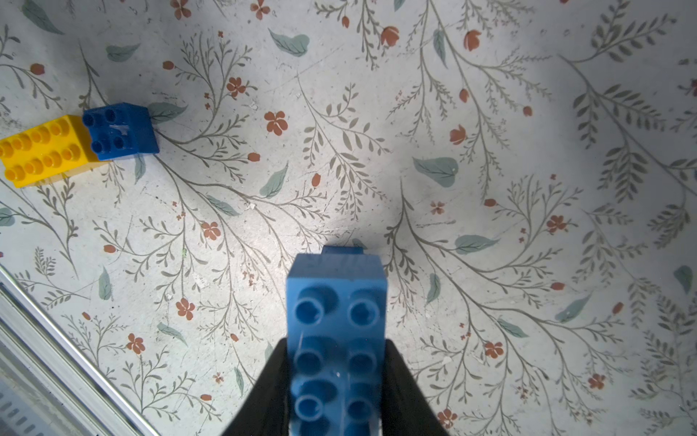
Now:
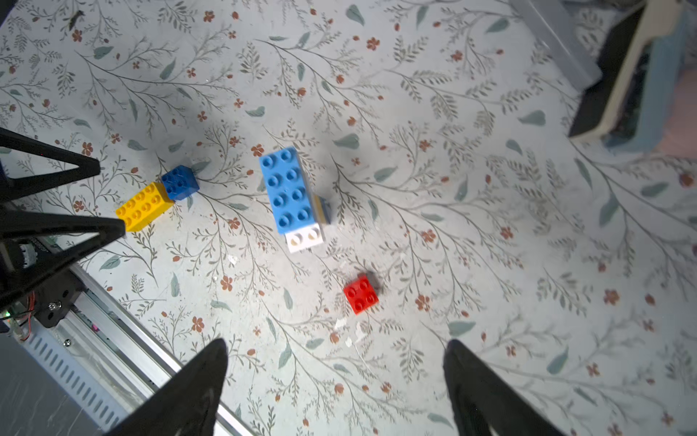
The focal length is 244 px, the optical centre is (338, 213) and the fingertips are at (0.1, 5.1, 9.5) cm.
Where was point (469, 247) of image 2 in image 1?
[539, 380]
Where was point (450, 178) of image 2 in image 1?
[566, 288]
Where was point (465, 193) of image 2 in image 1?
[574, 314]
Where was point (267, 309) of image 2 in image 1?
[238, 358]
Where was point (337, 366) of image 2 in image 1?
out of view
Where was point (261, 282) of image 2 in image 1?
[238, 324]
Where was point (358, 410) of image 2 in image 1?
out of view
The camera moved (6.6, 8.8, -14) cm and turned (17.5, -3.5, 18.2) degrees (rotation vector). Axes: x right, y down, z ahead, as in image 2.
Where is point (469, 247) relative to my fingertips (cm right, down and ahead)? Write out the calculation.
In image 1: (539, 380)
Lens distortion: small
Corrected for the turn = (539, 380) rotated by (-17.5, 3.5, -18.2) degrees = (701, 427)
Shift in x = 701 − 469 = 232 px
Pixels from centre = 701 − 338 = 363 px
Depth = (focal length × move right − pixels from centre × move ahead) ÷ shift = (244 × 6.6 − 363 × (-14)) ÷ 232 = (1610.4 − (-5082)) ÷ 232 = 6692.4 ÷ 232 = 28.8 cm
Right of the camera ≈ 15.5 cm
Down from the camera ≈ 3.7 cm
Offset = (right, down, depth) − fingertips = (15.5, 3.7, 28.8) − (0.1, 5.1, 9.5) = (15.4, -1.4, 19.3) cm
Would the fingertips close on that exact spot? no
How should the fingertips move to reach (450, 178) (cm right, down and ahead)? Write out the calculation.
In image 1: (566, 288)
Lens distortion: small
Corrected for the turn = (566, 288) rotated by (-17.5, 3.5, -18.2) degrees = (650, 290)
Shift in x = 650 − 450 = 200 px
Pixels from centre = 650 − 338 = 312 px
Depth = (focal length × move right − pixels from centre × move ahead) ÷ shift = (244 × 6.6 − 312 × (-14)) ÷ 200 = (1610.4 − (-4368)) ÷ 200 = 5978.4 ÷ 200 = 29.9 cm
Right of the camera ≈ 13.8 cm
Down from the camera ≈ -3.9 cm
Offset = (right, down, depth) − fingertips = (13.8, -3.9, 29.9) − (0.1, 5.1, 9.5) = (13.7, -9.0, 20.4) cm
Would the fingertips close on that exact spot? no
